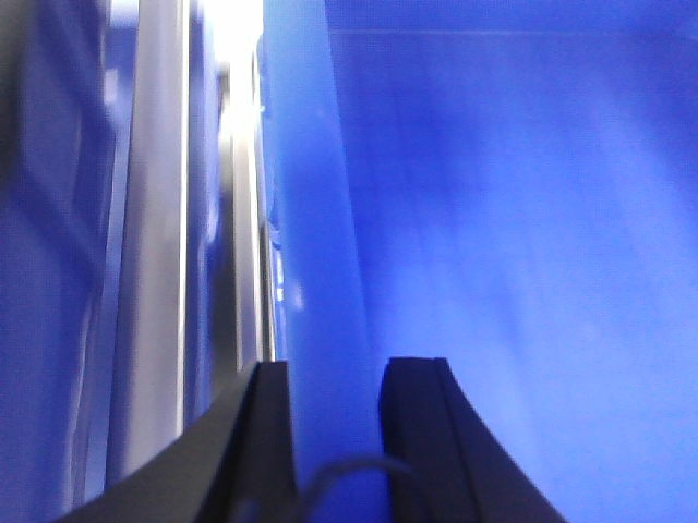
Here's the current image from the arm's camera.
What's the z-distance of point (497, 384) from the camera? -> 26.2 cm
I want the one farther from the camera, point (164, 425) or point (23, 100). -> point (164, 425)
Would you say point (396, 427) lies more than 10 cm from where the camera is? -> no
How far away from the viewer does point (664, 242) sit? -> 30.3 cm
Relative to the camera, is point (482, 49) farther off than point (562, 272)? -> yes
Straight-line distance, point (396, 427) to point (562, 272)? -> 23.2 cm
